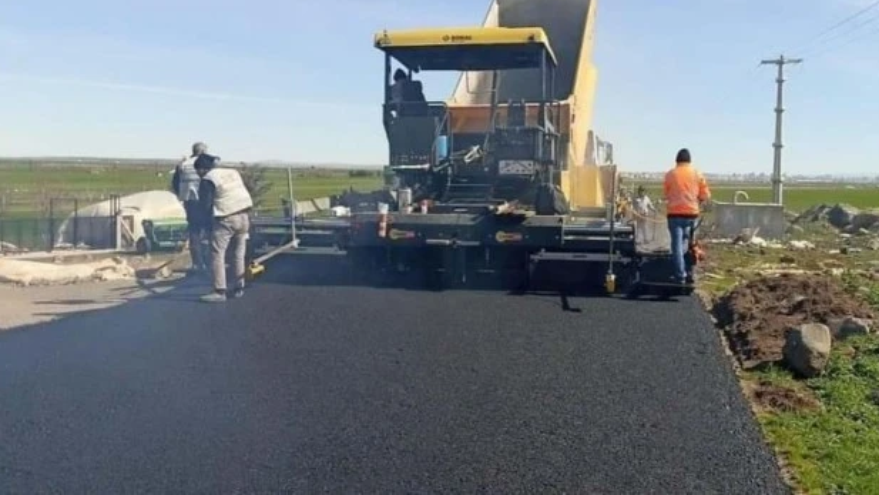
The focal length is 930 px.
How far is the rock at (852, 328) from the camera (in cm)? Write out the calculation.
Endpoints: (830, 330), (870, 322)
Real span ≈ 33.6 cm
Span in the image = √((870 - 830)² + (330 - 322)²) = 41 px
Distance = focal length · real span / span in the image = 930 · 33.6 / 41 = 762.1 cm
